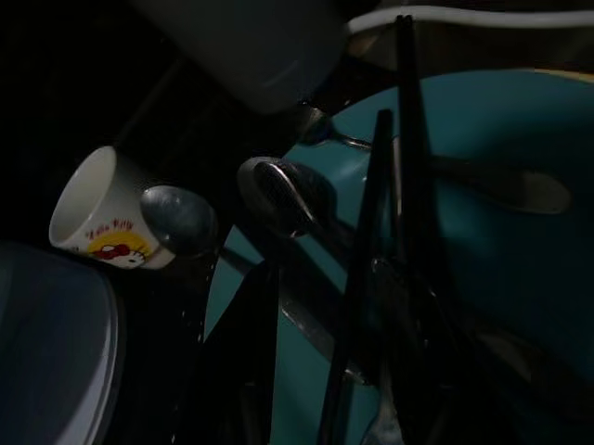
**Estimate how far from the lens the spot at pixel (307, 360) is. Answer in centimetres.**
18.2 cm

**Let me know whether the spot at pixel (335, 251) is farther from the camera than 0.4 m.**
no

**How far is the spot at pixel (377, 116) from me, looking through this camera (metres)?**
0.202 m

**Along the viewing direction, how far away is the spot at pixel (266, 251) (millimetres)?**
211 mm

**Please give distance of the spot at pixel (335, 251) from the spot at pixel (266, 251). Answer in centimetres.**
4.1 cm

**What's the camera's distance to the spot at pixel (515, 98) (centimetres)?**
16.2 cm

